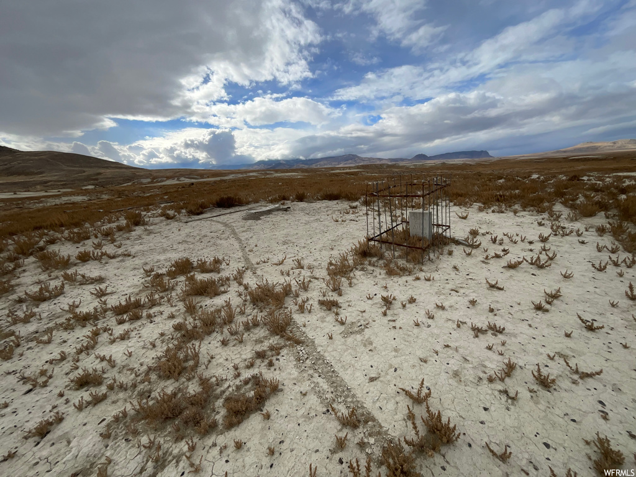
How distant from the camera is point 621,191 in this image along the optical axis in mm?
11891

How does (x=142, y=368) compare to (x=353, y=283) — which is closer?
(x=142, y=368)

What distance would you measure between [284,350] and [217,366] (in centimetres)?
118

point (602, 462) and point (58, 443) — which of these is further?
point (58, 443)

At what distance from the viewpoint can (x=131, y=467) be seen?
293 cm

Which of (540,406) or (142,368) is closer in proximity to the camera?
(540,406)

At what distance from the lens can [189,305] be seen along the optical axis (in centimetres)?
570

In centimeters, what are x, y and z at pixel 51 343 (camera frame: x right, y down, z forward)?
(-564, 223, 514)

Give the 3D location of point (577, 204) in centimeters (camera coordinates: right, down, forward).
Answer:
(1163, -151, 1085)

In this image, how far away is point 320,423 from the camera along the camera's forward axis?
3.22 meters

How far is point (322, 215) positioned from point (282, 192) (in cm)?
833

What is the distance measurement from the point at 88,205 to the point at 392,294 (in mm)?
26685

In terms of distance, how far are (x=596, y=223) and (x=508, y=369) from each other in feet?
31.1

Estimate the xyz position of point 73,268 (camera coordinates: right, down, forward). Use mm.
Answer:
(-8801, 1085, 8734)

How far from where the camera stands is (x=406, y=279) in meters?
6.56

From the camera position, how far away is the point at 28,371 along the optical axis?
176 inches

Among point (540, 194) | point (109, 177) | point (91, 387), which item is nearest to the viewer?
point (91, 387)

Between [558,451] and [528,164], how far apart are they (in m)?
74.8

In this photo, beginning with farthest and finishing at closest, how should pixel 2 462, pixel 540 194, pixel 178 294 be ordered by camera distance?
pixel 540 194 > pixel 178 294 > pixel 2 462

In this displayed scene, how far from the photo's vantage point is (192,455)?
298 cm

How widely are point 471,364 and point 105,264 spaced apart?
1155 centimetres

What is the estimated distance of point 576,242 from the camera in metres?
7.59

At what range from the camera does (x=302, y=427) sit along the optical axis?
3211 millimetres
